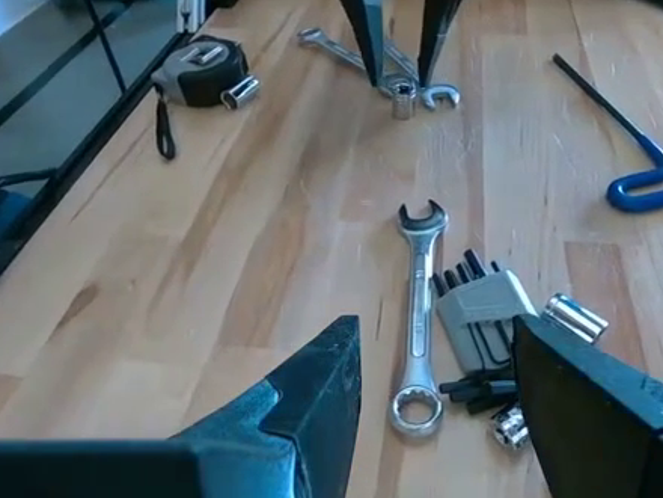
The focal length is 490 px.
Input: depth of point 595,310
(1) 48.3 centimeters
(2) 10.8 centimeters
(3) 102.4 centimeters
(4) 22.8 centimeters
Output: 4
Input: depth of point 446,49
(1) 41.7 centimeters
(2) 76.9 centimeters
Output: 1
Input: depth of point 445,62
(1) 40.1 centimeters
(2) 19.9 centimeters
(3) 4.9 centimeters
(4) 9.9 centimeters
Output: 1
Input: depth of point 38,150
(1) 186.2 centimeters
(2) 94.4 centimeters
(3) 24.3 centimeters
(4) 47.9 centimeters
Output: 1
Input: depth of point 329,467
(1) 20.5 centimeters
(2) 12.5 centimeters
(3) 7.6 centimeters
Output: 3
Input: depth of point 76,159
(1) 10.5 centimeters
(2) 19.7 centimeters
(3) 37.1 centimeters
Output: 3
